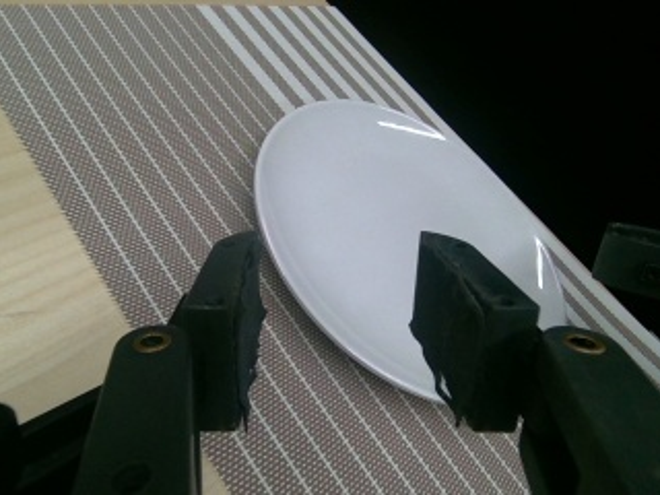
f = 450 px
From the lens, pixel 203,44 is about 29.2 centimeters away.
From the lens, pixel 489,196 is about 32.0 centimeters away.
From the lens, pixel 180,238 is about 20.4 centimeters away.
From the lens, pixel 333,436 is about 18.7 centimeters away.
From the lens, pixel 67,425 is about 6.1 centimeters away.
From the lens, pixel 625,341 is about 32.7 centimeters away.
